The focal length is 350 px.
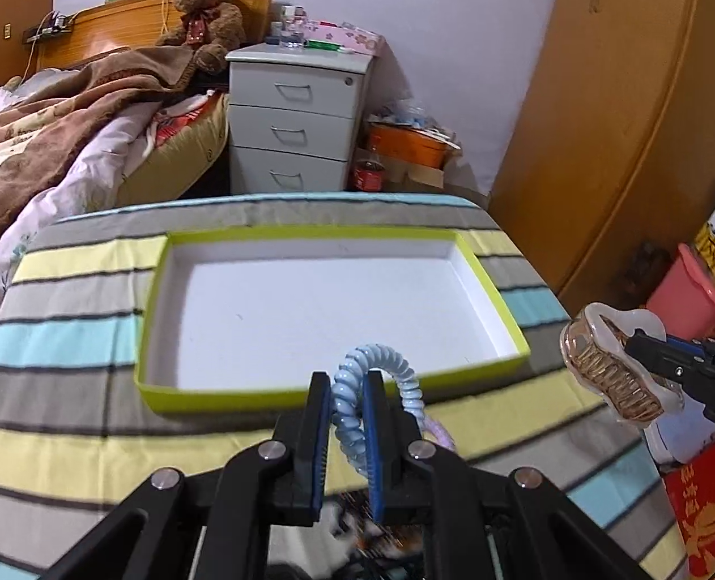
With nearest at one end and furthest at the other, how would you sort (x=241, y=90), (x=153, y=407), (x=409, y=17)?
(x=153, y=407)
(x=241, y=90)
(x=409, y=17)

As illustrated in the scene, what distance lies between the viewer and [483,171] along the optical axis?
1.42m

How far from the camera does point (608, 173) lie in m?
0.61

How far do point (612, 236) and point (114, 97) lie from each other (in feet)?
4.06

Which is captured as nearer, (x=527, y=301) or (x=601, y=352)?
(x=601, y=352)

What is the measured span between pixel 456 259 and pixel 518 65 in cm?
125.4

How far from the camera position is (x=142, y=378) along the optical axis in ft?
0.59

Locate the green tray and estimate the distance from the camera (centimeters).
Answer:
[274, 336], 25.3 centimeters

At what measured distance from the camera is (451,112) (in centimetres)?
126.5

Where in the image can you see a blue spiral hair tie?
[348, 389]

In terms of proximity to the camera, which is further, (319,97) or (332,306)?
(319,97)

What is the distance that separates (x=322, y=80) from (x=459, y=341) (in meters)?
0.84

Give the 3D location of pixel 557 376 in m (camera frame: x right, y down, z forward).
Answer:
(0.184, 0.079, 0.275)

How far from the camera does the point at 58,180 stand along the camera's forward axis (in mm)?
445

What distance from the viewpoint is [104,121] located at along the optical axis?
55.1 centimetres

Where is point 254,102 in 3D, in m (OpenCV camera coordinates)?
(-0.295, -0.550, 0.879)

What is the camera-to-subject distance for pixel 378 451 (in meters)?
0.08

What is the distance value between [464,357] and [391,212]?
0.672 feet

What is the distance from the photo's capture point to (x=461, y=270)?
33.8 centimetres
